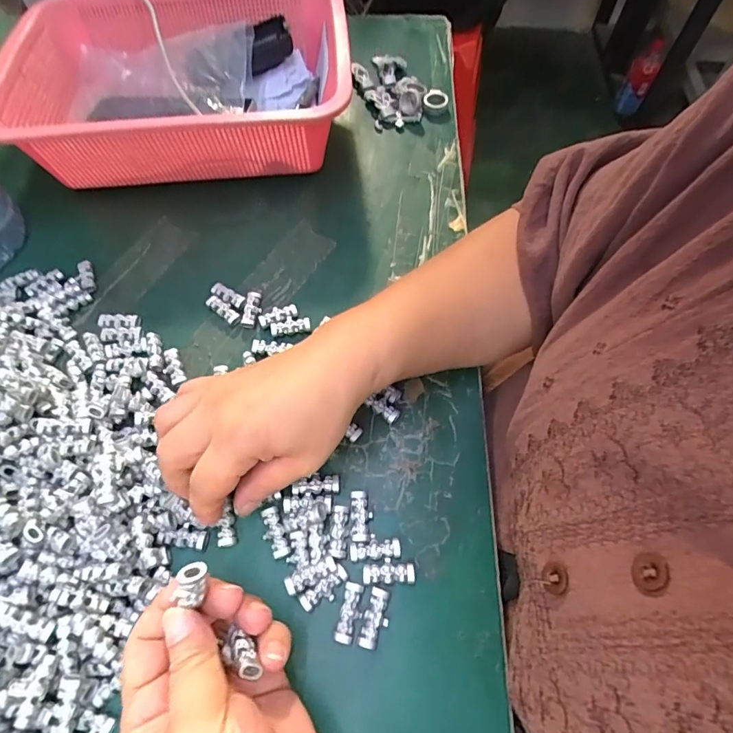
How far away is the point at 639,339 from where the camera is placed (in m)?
0.191

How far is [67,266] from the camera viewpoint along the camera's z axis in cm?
37.9

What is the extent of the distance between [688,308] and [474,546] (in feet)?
0.578

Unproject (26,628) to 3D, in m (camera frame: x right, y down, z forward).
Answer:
(-0.179, 0.137, 0.241)

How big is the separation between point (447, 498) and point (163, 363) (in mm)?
222

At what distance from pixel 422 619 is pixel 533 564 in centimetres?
8.8

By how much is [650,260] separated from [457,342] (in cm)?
11.1

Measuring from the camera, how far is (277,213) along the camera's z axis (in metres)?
0.412

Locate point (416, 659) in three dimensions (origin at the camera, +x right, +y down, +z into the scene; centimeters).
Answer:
(2.7, 15.8, 25.1)

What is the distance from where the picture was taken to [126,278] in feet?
1.236

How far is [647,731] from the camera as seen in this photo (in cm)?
15.0

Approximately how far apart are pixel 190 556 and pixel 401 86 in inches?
18.59

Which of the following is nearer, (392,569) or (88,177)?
(392,569)

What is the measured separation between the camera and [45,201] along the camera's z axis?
0.413 meters

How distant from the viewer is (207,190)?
0.421 metres

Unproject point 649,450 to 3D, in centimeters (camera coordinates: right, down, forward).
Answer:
(10.7, 3.2, 17.5)

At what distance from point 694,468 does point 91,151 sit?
1.484ft

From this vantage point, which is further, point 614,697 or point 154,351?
point 154,351

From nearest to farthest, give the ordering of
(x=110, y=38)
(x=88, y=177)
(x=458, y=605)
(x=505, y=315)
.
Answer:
(x=458, y=605), (x=505, y=315), (x=88, y=177), (x=110, y=38)

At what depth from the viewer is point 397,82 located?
0.478 m

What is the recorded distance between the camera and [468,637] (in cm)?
25.6

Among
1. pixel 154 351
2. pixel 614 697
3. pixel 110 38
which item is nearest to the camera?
pixel 614 697

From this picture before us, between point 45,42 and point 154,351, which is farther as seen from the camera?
point 45,42
